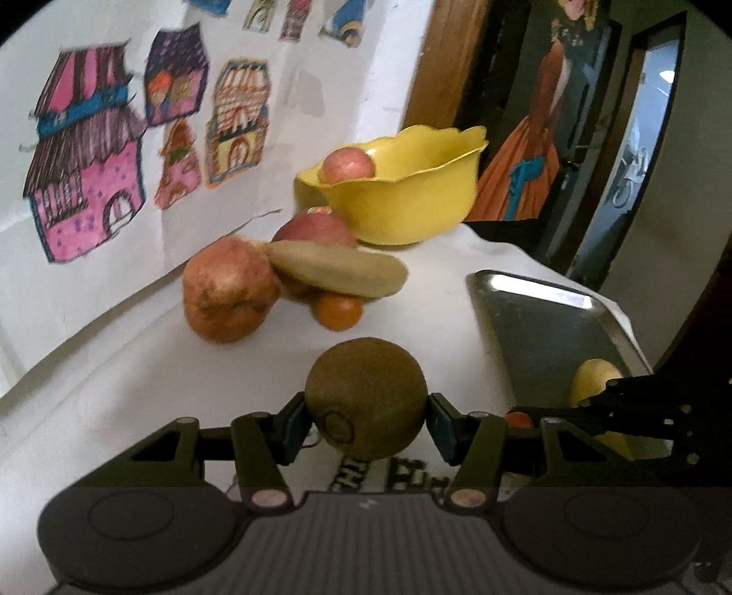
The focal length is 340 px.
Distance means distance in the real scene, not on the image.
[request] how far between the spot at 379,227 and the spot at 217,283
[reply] 20.3 centimeters
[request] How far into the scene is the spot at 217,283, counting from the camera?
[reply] 18.1 centimeters
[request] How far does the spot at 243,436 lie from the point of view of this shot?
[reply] 8.8 centimeters
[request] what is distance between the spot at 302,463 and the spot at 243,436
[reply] 8.8 centimeters
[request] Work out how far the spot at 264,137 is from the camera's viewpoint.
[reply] 26.6 centimeters
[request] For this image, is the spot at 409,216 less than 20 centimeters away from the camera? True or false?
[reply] false
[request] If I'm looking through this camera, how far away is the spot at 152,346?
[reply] 19.2 centimeters
